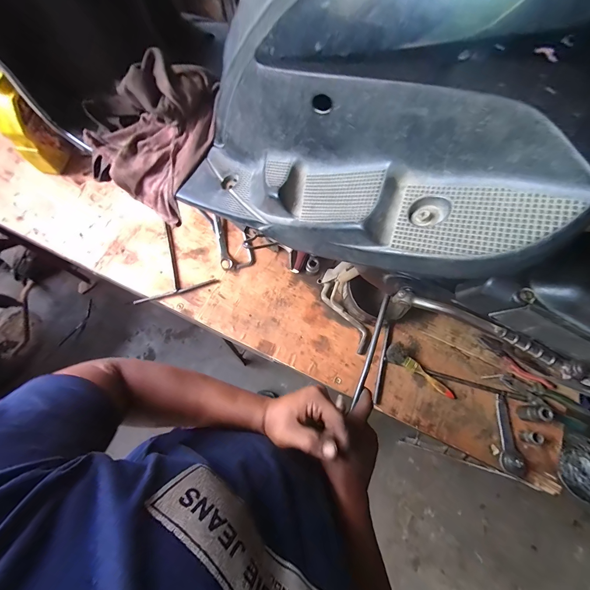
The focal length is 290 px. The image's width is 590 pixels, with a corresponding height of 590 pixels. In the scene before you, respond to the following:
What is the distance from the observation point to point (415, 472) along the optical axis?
3.844ft

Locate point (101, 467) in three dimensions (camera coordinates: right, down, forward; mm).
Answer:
(-136, 121, 201)

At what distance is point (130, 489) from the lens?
19.2 centimetres

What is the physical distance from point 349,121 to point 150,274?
56.1 cm

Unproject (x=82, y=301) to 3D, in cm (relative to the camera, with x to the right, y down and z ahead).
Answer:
(-96.2, 2.9, 129.4)

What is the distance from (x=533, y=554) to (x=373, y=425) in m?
0.76

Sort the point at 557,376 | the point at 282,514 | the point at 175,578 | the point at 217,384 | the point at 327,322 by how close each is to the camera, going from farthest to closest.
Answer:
the point at 327,322 > the point at 217,384 > the point at 557,376 > the point at 282,514 > the point at 175,578

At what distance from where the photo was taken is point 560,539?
3.764ft

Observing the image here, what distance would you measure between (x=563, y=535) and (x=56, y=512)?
1.81 meters

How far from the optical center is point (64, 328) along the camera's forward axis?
125.8 centimetres

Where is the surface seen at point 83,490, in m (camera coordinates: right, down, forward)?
(-0.134, 0.125, 0.182)

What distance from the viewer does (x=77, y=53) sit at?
1.574 feet

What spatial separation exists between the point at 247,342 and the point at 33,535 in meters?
0.47

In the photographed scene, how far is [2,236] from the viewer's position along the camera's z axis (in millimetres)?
1010

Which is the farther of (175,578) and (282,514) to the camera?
(282,514)

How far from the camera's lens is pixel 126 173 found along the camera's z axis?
0.44m

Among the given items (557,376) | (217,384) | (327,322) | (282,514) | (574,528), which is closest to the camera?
(282,514)

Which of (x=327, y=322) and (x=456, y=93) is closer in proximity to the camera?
(x=456, y=93)

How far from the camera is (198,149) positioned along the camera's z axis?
44.4 cm

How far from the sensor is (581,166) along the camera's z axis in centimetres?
17.2

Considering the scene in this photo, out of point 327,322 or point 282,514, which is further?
point 327,322

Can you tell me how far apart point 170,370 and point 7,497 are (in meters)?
0.21

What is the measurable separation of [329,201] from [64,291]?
1.47 metres
